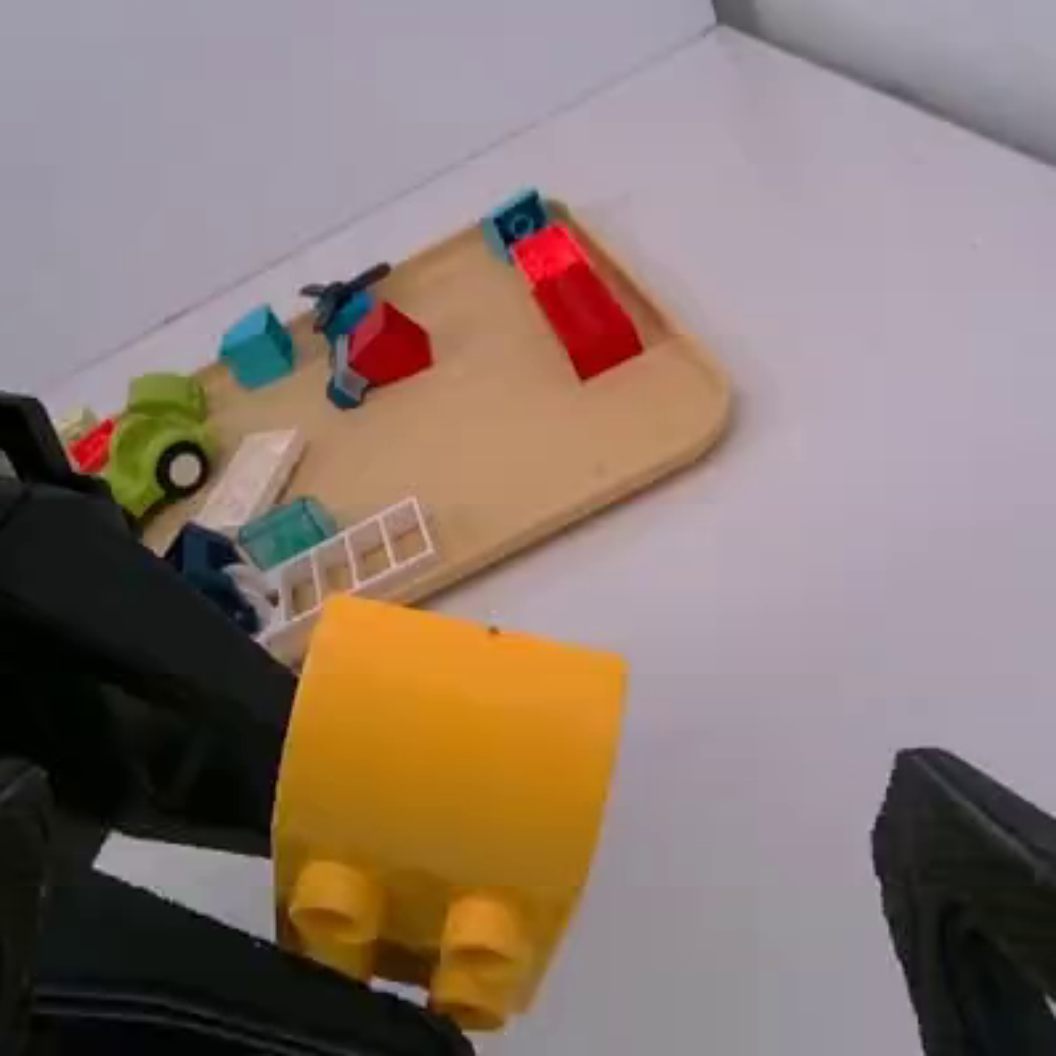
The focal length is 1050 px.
(1) how wide the curved yellow block is?
Solution: Around 3.1cm
